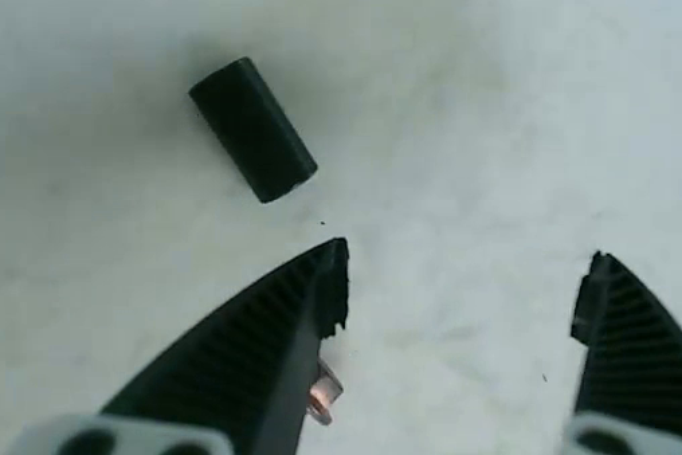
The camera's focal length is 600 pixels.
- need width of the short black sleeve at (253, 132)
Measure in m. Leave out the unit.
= 0.017
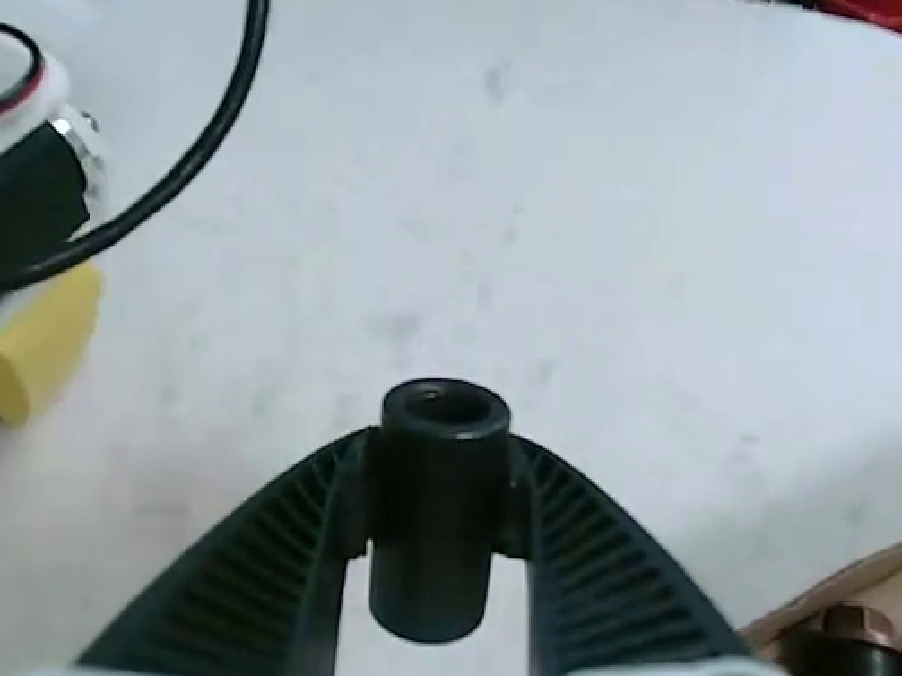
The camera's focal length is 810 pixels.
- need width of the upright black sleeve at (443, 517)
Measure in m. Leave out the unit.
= 0.021
